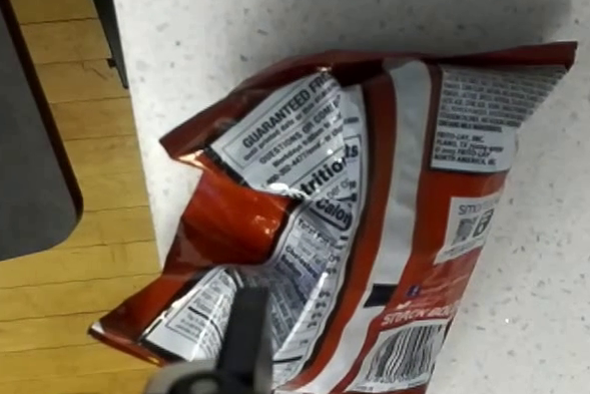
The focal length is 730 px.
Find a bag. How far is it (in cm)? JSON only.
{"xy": [385, 219], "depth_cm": 21.7}
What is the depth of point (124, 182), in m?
1.159
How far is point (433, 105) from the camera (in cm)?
21.5
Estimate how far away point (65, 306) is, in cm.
123.2
